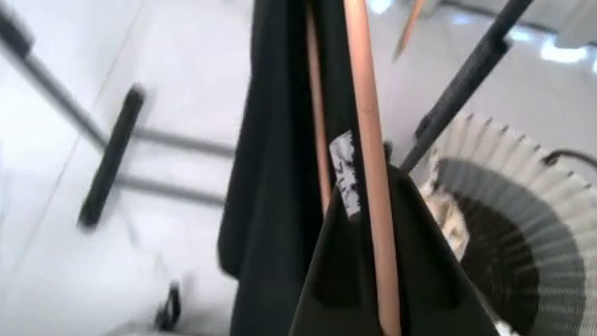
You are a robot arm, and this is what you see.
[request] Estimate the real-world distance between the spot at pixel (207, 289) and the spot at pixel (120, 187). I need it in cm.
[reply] 35 cm
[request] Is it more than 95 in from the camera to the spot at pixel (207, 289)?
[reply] no
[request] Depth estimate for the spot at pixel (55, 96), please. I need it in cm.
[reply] 88 cm
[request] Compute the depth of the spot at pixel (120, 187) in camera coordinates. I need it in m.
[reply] 1.15 m
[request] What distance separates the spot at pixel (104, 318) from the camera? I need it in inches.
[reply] 41 in
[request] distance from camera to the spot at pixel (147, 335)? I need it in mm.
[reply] 806 mm
